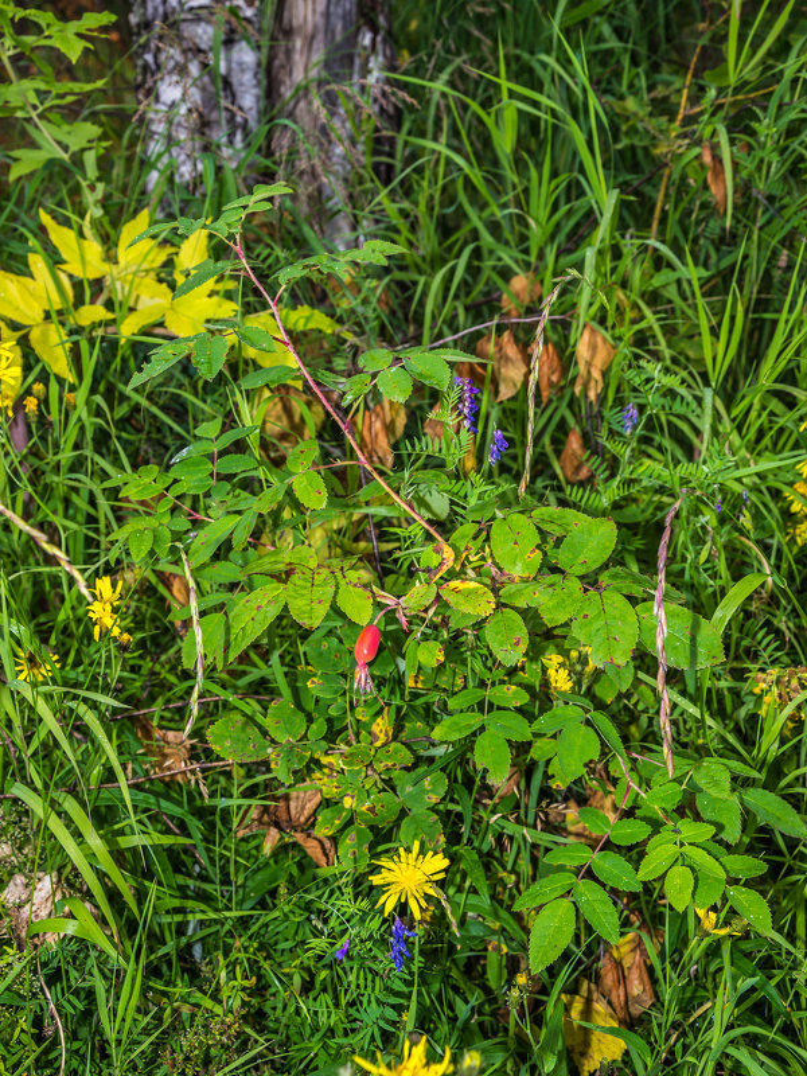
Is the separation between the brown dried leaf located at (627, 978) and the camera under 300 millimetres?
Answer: No.
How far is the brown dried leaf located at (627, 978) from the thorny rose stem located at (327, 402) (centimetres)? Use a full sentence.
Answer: The direct distance between the brown dried leaf located at (627, 978) and the thorny rose stem located at (327, 402) works out to 25.1 centimetres.
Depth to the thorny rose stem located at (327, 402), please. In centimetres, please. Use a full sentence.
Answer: The range from the camera to the thorny rose stem located at (327, 402) is 47.1 centimetres.
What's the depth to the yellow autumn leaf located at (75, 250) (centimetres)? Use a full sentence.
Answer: The yellow autumn leaf located at (75, 250) sits 60.9 centimetres from the camera.
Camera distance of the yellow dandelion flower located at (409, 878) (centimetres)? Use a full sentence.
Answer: The yellow dandelion flower located at (409, 878) sits 43.6 centimetres from the camera.
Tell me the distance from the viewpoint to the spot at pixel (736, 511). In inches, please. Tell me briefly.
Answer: The spot at pixel (736, 511) sits 21.8 inches from the camera.
